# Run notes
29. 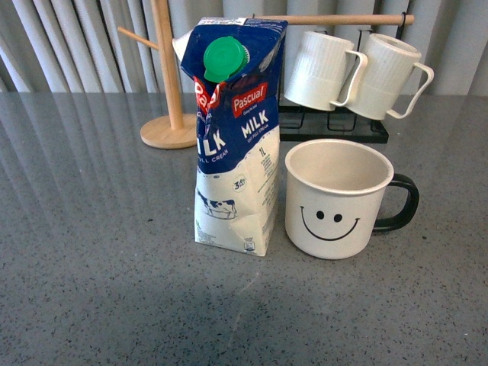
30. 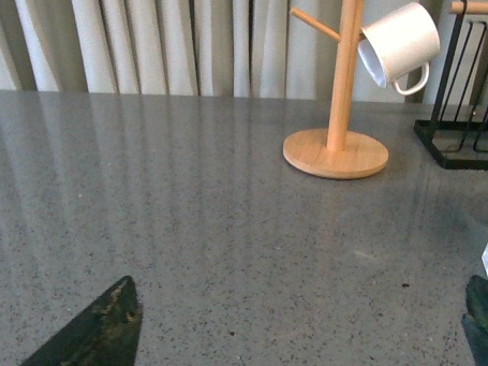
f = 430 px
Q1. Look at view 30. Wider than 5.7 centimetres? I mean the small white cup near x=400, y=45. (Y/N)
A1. Y

